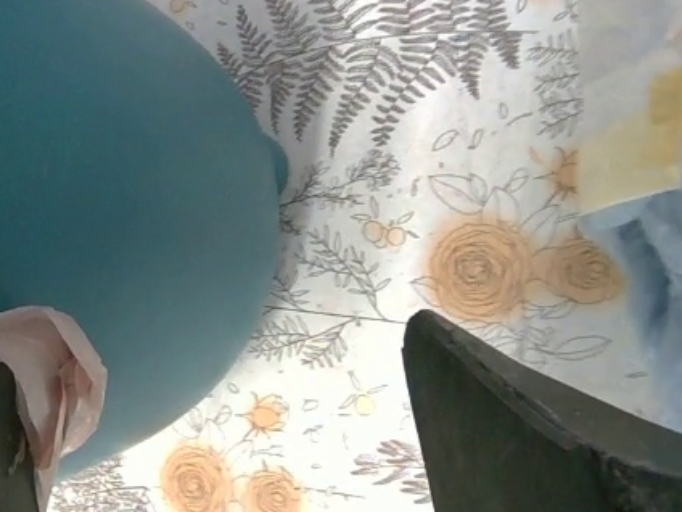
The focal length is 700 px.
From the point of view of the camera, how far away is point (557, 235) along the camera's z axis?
0.960 feet

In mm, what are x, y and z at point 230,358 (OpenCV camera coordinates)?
(-46, 42, 281)

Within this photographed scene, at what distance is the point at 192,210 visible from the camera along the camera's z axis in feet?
0.662

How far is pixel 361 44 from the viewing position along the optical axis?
1.048 feet

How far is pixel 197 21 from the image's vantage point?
13.61 inches

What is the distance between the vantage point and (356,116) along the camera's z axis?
1.047ft

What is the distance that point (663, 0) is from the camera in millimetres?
205

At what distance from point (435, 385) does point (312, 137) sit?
0.211 meters

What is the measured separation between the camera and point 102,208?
155 mm

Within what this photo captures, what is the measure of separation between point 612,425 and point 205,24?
30.7 centimetres

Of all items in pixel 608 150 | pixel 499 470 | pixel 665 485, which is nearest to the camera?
pixel 665 485

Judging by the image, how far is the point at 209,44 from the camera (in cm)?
34.3

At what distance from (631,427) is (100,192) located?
11.6 cm

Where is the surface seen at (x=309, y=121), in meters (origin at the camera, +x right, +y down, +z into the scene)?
(-0.016, -0.063, 0.326)

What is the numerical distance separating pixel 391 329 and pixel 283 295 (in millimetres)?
53

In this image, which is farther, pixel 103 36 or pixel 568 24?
pixel 568 24

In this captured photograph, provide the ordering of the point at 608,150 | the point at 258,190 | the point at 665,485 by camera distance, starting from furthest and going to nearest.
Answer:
the point at 258,190 > the point at 608,150 > the point at 665,485

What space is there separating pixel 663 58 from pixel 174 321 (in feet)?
0.489

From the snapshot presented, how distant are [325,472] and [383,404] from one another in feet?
0.138

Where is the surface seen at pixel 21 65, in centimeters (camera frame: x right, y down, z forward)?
(-6.3, -3.8, 13.0)

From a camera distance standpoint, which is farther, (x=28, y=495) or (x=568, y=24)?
(x=568, y=24)

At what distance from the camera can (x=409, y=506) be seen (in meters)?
0.307
